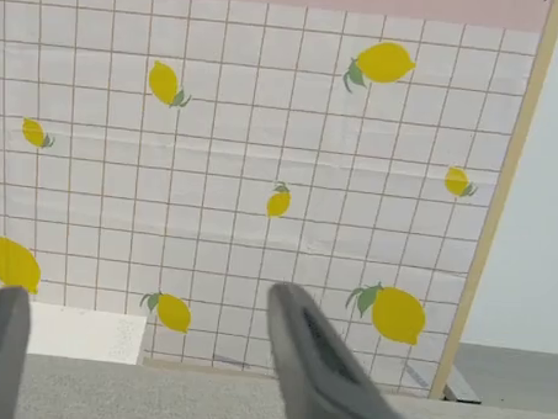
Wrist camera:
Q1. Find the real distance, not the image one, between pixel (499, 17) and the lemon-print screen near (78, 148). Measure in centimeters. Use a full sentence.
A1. The estimated distance from the lemon-print screen near (78, 148) to pixel (499, 17) is 52.2 cm.

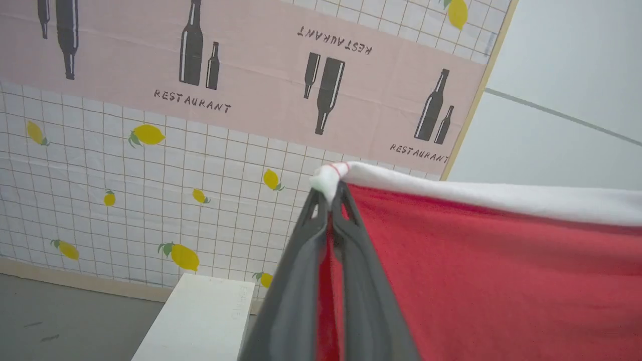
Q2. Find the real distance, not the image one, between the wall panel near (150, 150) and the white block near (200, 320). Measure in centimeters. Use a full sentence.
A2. The estimated distance from the white block near (200, 320) to the wall panel near (150, 150) is 41.9 cm.

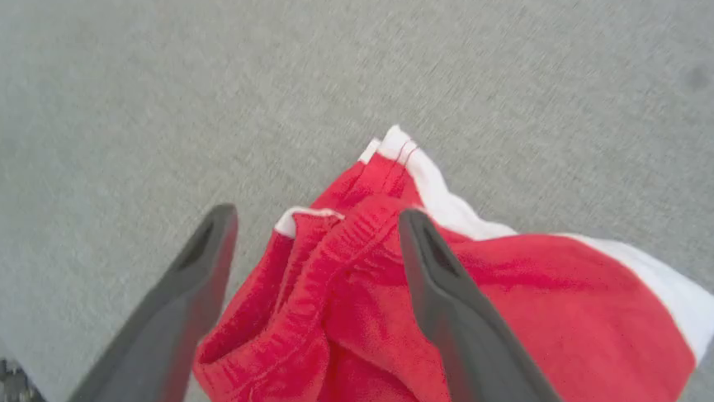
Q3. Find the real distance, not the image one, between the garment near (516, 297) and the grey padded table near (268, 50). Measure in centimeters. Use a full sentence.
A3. The estimated distance from the grey padded table near (268, 50) to the garment near (516, 297) is 18.9 cm.

